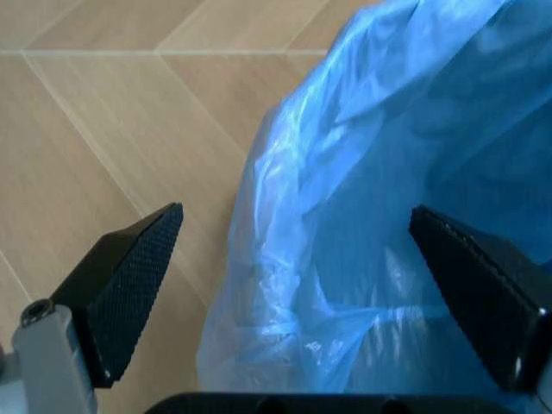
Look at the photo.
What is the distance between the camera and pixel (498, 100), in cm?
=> about 18.4cm
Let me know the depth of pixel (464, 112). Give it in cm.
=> about 19.8cm
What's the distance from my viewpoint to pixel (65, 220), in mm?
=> about 344mm
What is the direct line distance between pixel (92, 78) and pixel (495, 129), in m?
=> about 0.464m
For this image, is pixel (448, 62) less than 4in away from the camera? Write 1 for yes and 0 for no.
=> 0
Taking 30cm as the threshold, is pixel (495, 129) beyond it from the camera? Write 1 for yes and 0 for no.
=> 0
